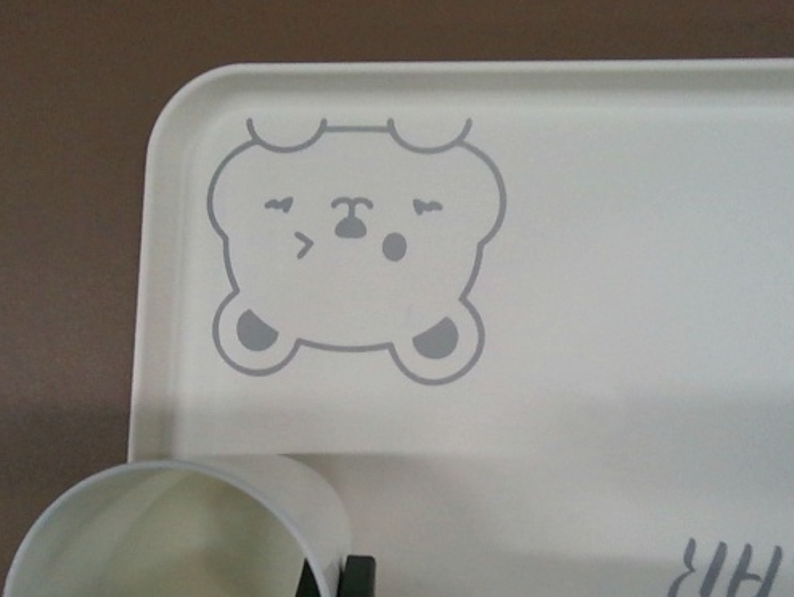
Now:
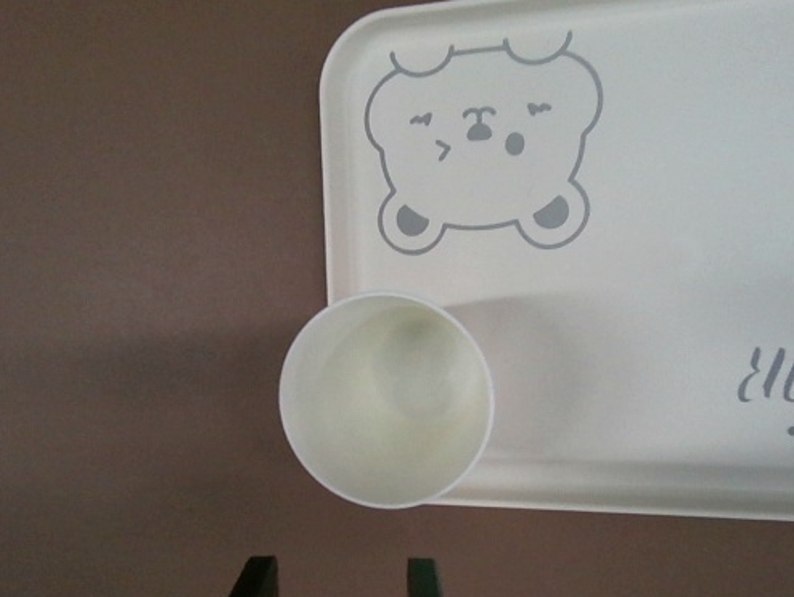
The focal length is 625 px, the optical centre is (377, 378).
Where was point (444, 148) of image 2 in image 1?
[305, 243]
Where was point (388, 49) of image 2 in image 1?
[245, 113]
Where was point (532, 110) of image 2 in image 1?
[419, 208]
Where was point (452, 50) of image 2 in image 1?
[324, 125]
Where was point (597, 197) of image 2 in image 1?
[494, 324]
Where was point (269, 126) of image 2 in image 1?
[86, 192]
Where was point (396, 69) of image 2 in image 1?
[252, 140]
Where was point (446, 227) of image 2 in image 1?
[299, 344]
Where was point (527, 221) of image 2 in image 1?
[405, 346]
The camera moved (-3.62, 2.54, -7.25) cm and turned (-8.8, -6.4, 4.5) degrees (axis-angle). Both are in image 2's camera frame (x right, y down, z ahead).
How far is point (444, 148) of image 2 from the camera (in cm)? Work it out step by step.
Same point in image 1: (305, 243)
Lens distortion: small
Without the rotation = (305, 243) rotated by (8.8, 6.4, -4.5) degrees = (359, 143)
Disparity in x = 359 - 444 = -85 px
Pixels from centre = 359 - 377 = -18 px
Depth = (focal length * move right - pixels from centre * move ahead) / disparity = (625 * (-3.62) - (-18) * (-7.25)) / (-85) = (-2262.5 - 130.5) / (-85) = -2393 / (-85) = 28.2 cm
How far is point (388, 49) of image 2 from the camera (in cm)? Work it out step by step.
Same point in image 1: (245, 113)
Lens distortion: small
Without the rotation = (245, 113) rotated by (8.8, 6.4, -4.5) degrees = (284, 7)
Disparity in x = 284 - 388 = -104 px
Pixels from centre = 284 - 377 = -93 px
Depth = (focal length * move right - pixels from centre * move ahead) / disparity = (625 * (-3.62) - (-93) * (-7.25)) / (-104) = (-2262.5 - 674.25) / (-104) = -2936.75 / (-104) = 28.2 cm
